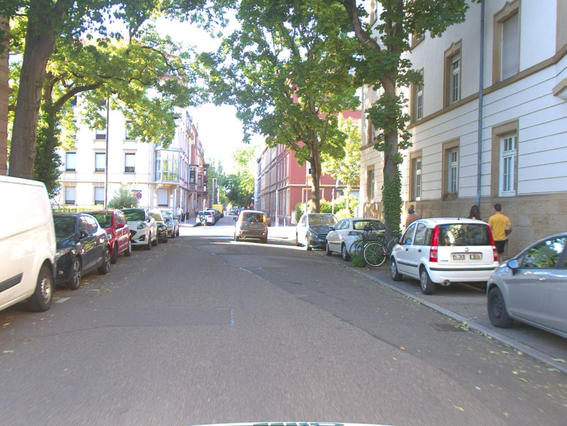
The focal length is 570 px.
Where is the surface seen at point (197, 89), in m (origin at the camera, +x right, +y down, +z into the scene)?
(-4.57, -6.22, 30.19)

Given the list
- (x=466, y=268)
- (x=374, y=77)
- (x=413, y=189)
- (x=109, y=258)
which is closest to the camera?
(x=466, y=268)

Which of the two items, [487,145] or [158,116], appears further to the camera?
[158,116]

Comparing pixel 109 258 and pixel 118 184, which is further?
pixel 118 184

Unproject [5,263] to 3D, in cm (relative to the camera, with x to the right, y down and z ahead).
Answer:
(-350, 61, 711)

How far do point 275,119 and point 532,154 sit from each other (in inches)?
742

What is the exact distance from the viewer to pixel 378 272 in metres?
15.7

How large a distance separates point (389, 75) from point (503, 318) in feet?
30.6

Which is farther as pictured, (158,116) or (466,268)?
(158,116)

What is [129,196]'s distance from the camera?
5165 cm

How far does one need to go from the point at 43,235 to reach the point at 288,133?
25882mm

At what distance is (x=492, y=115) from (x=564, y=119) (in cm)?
372

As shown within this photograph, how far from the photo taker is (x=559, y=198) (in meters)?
13.5

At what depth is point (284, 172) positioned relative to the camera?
6591 centimetres

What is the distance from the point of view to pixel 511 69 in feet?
53.8

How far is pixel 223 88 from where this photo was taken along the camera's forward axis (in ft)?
102

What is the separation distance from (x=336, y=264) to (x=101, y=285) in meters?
8.19

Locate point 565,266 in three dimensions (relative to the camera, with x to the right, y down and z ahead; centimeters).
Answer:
(341, 61, 702)

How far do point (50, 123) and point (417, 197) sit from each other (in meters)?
19.8

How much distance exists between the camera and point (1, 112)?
87.6 ft

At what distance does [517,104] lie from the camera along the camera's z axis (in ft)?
51.5

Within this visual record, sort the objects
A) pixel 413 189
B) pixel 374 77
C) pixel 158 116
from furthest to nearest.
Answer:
pixel 158 116, pixel 413 189, pixel 374 77

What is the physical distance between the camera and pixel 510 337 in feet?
25.5
